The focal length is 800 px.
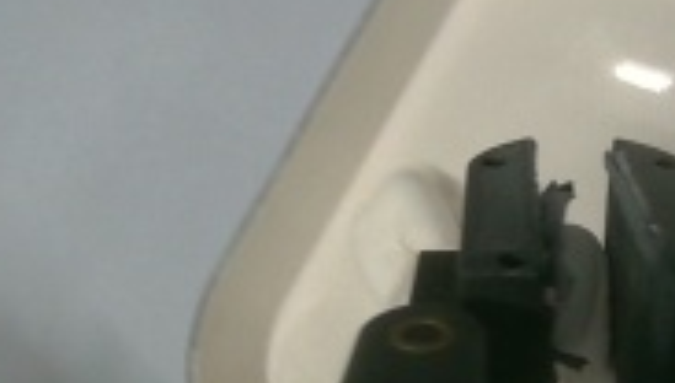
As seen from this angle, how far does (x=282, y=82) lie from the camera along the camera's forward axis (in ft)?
0.794

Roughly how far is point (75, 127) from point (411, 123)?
0.156 metres

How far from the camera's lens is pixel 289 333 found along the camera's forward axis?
0.661 feet

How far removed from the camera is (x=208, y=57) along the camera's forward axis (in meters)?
0.271

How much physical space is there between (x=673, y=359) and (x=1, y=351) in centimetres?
26.0

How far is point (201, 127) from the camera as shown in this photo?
0.260m

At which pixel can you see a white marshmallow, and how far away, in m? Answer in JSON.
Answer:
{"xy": [584, 289], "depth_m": 0.095}

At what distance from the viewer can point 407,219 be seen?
0.554 ft

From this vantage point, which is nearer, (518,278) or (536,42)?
(518,278)

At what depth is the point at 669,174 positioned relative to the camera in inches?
3.87

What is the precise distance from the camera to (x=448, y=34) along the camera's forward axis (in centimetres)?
20.1

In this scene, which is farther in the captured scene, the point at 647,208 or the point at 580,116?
the point at 580,116

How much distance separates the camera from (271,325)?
7.99 inches

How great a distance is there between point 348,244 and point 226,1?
115 millimetres

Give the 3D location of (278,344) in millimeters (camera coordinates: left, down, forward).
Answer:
(13, 37, 202)

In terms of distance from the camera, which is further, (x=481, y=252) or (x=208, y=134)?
(x=208, y=134)

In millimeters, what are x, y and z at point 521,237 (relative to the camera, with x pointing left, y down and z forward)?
(-20, 5, 87)

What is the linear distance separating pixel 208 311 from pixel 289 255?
23 mm
